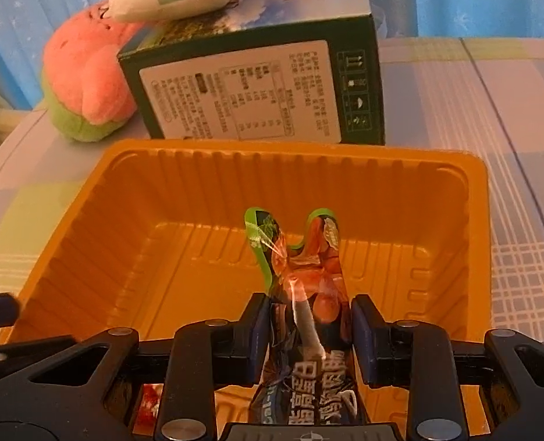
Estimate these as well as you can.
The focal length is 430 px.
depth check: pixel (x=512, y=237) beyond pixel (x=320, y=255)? yes
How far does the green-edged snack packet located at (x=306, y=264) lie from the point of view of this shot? Its depth is about 0.144 m.
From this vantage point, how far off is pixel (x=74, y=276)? Depth: 0.280 m.
